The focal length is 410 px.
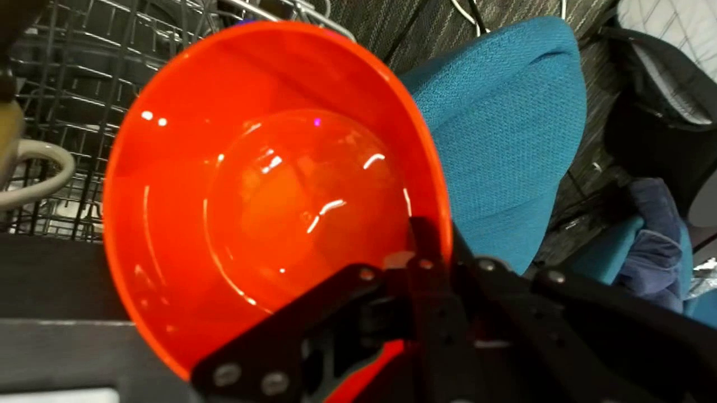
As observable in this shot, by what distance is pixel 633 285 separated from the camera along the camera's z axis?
1.47m

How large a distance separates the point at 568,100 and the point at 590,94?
84.2cm

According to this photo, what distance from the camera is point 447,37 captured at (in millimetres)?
1171

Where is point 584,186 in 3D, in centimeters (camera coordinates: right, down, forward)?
(106.0, -7.1, 193.1)

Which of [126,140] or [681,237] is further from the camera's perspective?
[681,237]

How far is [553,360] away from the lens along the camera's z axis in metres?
0.08

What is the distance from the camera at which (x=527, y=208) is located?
3.204 feet

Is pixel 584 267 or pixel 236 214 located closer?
pixel 236 214

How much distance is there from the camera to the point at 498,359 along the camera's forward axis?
0.293 ft

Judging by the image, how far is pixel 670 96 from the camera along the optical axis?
4.063 ft

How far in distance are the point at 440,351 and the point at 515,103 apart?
2.528ft

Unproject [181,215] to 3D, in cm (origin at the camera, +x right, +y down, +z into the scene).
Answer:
(-8.0, 0.6, 18.6)

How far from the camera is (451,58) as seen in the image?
0.54 metres

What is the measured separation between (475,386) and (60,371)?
174 millimetres

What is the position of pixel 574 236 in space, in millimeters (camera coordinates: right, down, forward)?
(1098, 180, 2093)

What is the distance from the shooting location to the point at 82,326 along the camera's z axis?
0.15 metres

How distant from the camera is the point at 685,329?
0.317 ft

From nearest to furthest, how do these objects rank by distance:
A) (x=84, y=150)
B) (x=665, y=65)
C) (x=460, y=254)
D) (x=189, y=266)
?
(x=460, y=254) → (x=189, y=266) → (x=84, y=150) → (x=665, y=65)

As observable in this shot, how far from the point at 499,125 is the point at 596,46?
83.8cm

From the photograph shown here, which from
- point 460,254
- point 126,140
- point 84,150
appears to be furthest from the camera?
point 84,150

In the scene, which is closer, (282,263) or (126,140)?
(126,140)

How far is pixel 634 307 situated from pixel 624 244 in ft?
5.38

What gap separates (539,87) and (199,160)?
29.07 inches
